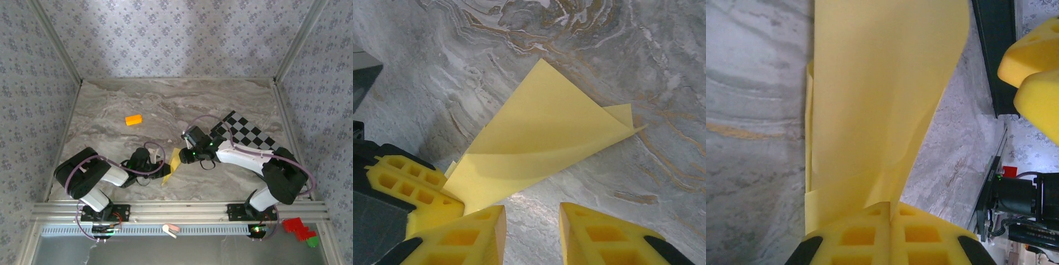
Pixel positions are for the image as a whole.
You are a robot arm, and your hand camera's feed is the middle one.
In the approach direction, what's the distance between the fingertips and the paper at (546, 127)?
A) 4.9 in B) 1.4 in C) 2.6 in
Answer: C)
